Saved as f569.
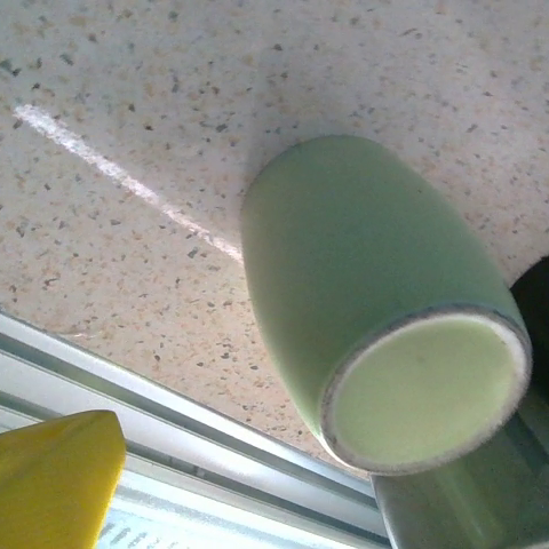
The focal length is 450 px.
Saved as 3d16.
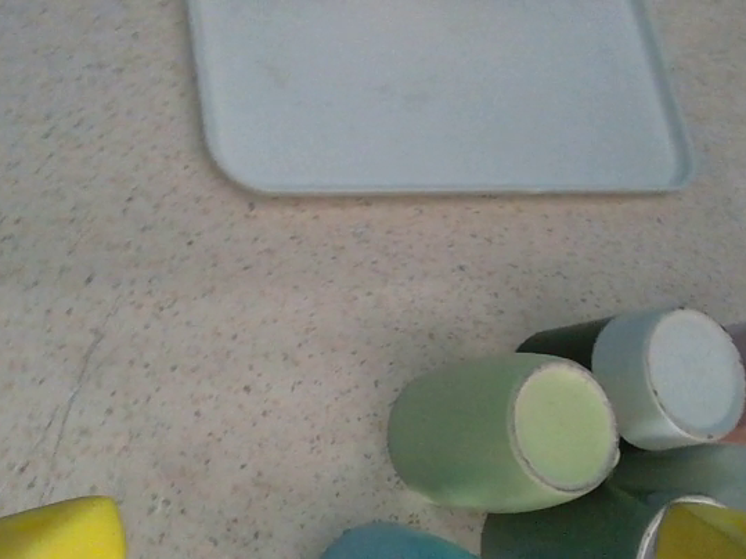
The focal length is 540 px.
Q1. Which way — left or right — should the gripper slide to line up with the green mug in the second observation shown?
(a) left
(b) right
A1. (b)

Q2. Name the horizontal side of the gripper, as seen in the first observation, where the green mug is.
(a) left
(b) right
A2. (b)

